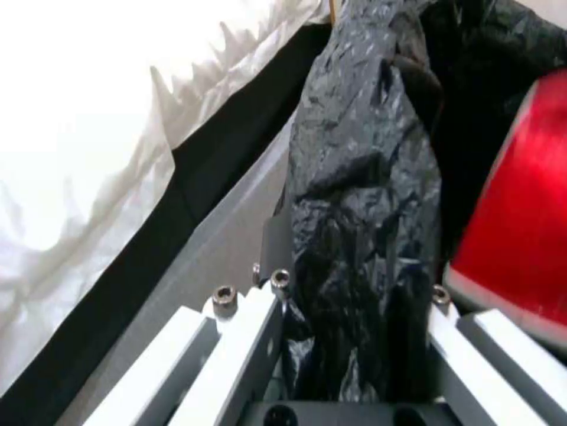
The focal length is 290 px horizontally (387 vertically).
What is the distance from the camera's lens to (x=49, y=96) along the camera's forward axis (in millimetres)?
288

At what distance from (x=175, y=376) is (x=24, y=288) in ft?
1.010

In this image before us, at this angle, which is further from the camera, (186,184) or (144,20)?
(186,184)

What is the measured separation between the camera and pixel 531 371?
65 millimetres

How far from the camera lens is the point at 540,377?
0.210ft

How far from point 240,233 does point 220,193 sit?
0.242 feet

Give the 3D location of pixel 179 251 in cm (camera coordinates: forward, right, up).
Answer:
(51.9, -18.5, -5.3)

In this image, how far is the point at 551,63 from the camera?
0.444 ft

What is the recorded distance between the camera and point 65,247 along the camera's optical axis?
298 mm

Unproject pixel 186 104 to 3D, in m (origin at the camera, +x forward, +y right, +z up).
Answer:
(0.432, -0.143, 0.122)

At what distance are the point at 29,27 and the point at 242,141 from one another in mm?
389

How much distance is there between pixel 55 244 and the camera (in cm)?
28.9

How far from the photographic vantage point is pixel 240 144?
2.092 feet

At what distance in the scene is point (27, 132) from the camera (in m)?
0.271

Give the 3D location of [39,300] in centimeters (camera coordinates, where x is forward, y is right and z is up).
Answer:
(29.6, -25.2, -6.9)

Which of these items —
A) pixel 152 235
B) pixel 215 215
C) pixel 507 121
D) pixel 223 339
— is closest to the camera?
pixel 223 339

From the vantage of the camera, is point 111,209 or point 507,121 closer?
point 507,121

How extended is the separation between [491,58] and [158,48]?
14.71 inches

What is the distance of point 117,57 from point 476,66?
365 millimetres

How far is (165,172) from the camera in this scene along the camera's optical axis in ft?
1.306

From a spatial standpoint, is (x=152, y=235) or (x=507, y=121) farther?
(x=152, y=235)

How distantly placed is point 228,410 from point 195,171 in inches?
19.57

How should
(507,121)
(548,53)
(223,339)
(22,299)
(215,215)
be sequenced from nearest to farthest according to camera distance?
(223,339) → (548,53) → (507,121) → (22,299) → (215,215)
